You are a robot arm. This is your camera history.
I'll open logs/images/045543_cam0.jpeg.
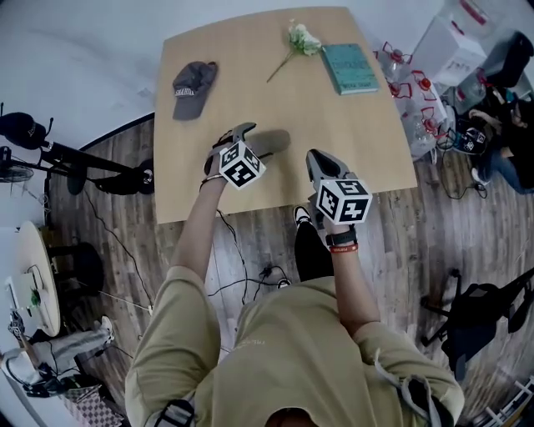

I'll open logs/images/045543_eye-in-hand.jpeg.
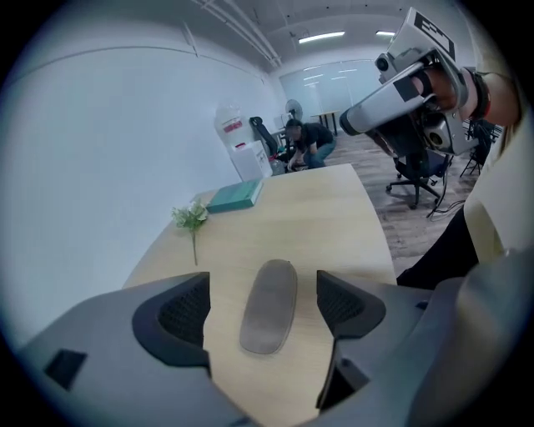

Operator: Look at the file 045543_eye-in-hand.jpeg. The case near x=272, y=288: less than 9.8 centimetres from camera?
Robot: No
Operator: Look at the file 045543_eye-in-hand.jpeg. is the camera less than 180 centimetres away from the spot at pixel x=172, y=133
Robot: Yes
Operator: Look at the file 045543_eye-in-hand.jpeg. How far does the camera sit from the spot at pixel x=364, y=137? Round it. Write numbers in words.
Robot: Two hundred ninety-one centimetres
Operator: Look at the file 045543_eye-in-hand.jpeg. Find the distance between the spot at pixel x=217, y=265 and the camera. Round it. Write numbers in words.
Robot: Thirty-five centimetres
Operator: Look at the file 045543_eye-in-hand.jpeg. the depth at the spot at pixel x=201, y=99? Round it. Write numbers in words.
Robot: One hundred one centimetres
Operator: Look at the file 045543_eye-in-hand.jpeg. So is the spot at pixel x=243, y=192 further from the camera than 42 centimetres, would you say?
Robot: Yes
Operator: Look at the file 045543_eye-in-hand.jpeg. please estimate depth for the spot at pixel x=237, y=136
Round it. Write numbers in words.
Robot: One hundred twenty-six centimetres
